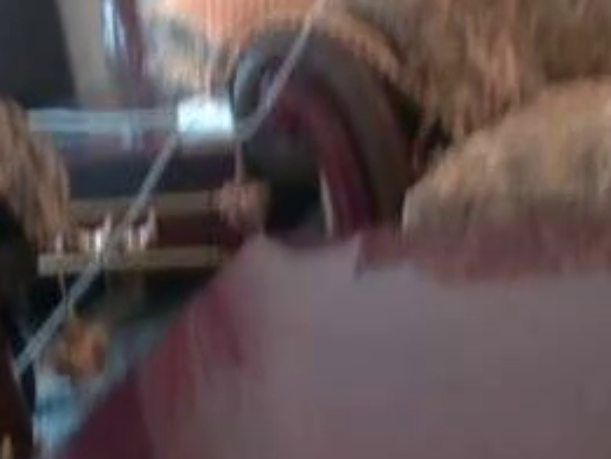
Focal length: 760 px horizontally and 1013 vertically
point (158, 202) distance to camera: 1.68 metres
point (258, 389) distance to camera: 0.66 metres
point (455, 235) distance to camera: 0.90 metres
point (448, 90) distance to camera: 1.45 metres
